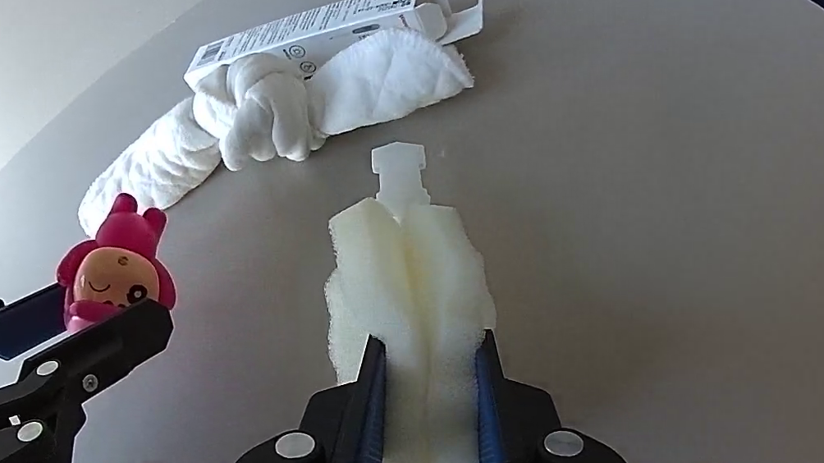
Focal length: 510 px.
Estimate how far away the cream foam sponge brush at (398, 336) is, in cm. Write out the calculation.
Real size: about 4.0 cm
Edges: (328, 342), (487, 330)
Size in the image = sqrt((487 - 328)^2 + (342 - 330)^2) = 159 px
Depth = focal length * real size / size in the image = 510 * 4.0 / 159 = 12.8 cm
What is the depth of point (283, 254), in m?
0.199
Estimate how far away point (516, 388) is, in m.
0.095
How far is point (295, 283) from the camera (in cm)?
19.1
